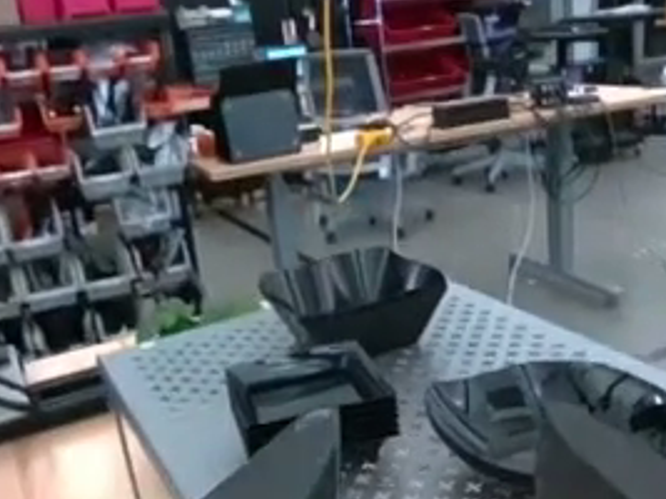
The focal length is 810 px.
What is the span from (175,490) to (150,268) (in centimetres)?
209.9

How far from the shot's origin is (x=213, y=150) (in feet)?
8.208

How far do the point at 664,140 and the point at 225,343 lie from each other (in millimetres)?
5088

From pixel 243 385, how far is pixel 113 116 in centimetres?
197.7

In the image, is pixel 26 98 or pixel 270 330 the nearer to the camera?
pixel 270 330

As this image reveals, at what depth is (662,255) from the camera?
3350 mm

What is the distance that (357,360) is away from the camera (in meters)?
0.366

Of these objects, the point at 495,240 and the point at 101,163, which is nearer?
the point at 101,163

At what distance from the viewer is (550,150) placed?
9.776 feet

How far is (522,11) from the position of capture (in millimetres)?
5054

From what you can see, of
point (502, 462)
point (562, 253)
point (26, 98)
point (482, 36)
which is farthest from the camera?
point (482, 36)

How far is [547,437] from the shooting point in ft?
0.323

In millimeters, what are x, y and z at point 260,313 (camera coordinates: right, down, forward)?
(-46, 42, 521)

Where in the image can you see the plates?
(313,395)

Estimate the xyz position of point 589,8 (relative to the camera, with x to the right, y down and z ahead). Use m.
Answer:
(1.667, -1.552, 5.280)

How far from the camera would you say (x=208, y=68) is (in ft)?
13.217

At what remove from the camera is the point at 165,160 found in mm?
2298

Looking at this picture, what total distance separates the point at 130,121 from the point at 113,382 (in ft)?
6.212
